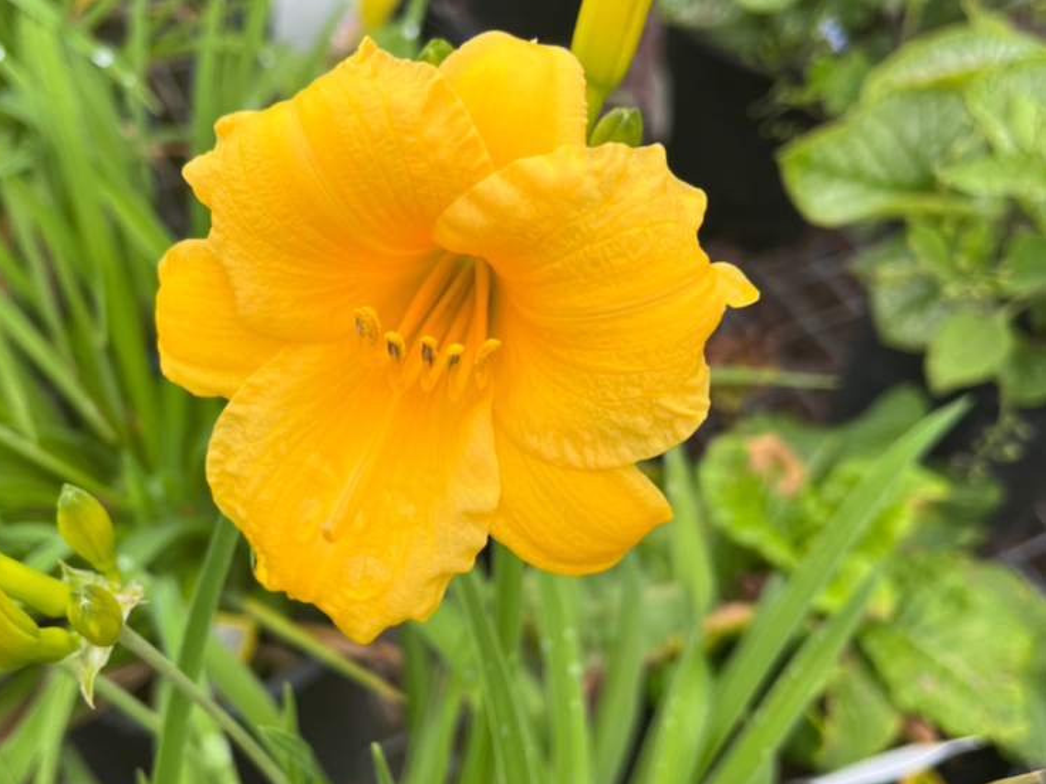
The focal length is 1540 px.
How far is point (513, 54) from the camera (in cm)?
18.3
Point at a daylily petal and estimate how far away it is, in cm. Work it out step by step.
Location: (597, 301)
Edges: (566, 148), (626, 463)
Size in pixels = √((626 - 566)² + (463 - 148)²) = 321 px
Actual size ≈ 3.7 cm
Distance from the camera = focal length × actual size / size in pixels = 1540 × 3.7 / 321 = 17.8 cm
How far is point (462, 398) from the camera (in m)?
0.200
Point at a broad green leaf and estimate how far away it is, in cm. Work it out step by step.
Location: (879, 159)
Edges: (790, 193), (969, 124)
Size in pixels = √((969 - 790)² + (193 - 124)²) = 192 px
Actual size ≈ 4.5 cm
Distance from the camera = focal length × actual size / size in pixels = 1540 × 4.5 / 192 = 36.1 cm
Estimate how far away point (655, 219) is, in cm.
17.1
